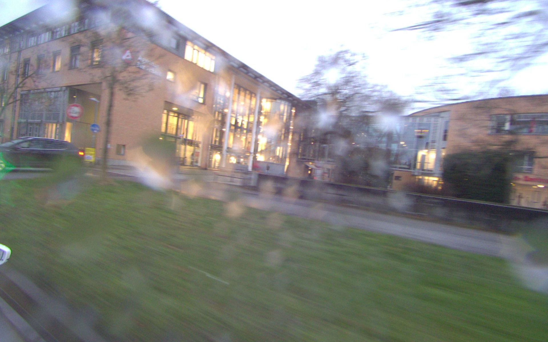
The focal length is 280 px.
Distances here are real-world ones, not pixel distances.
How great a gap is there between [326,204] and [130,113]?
20.6 metres

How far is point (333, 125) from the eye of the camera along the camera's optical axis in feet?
54.9

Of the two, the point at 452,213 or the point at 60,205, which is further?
the point at 452,213

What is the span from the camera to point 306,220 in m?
7.34

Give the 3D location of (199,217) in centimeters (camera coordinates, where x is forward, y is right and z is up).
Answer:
(668, -179, -88)

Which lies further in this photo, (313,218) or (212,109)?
(212,109)

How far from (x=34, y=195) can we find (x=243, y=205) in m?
5.33

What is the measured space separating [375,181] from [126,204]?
15229 mm

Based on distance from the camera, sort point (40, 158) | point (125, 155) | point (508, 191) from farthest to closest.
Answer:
point (125, 155), point (508, 191), point (40, 158)

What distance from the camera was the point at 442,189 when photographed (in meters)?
14.4

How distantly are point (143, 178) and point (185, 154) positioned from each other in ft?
68.7

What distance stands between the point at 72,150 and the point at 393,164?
684 inches

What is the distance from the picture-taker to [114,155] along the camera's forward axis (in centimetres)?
2379

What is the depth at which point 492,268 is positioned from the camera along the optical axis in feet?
15.3

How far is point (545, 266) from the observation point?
5149 mm

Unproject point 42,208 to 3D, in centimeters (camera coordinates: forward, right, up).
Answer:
(590, -487, -59)

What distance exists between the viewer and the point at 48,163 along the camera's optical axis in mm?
10470

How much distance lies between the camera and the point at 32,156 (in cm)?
1209

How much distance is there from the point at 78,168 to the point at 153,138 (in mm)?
16581

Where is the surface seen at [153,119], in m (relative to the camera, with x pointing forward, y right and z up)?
(26.58, -11.45, 5.36)

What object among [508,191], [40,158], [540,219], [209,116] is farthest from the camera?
[209,116]

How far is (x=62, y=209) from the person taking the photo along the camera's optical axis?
606 cm
